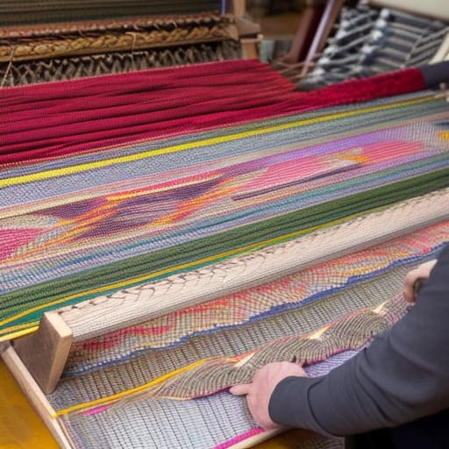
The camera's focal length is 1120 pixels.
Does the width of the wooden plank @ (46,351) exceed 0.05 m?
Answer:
yes
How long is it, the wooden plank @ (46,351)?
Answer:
0.12 m
